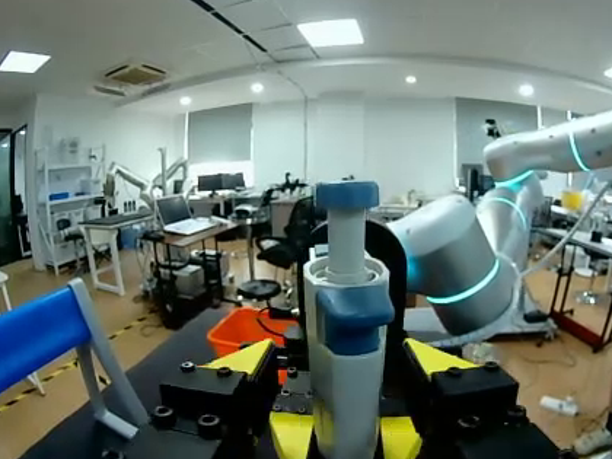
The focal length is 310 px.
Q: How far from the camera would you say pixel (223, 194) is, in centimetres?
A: around 572.7 centimetres
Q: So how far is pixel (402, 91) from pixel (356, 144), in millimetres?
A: around 1228 millimetres
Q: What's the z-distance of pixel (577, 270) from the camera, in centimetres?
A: around 279.6 centimetres
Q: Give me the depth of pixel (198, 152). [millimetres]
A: around 5914 millimetres
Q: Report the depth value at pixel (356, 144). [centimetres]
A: around 504.8 centimetres
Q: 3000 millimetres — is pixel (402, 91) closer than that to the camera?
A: no
